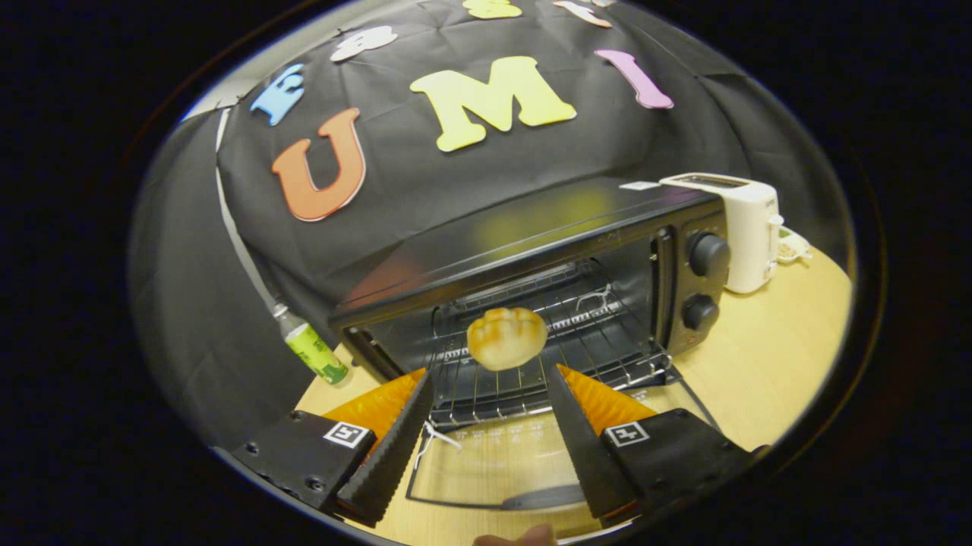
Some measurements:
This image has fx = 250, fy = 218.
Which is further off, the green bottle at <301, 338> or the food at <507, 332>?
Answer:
green bottle
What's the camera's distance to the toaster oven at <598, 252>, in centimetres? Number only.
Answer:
13.5
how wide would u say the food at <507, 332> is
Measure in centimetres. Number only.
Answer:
7.2
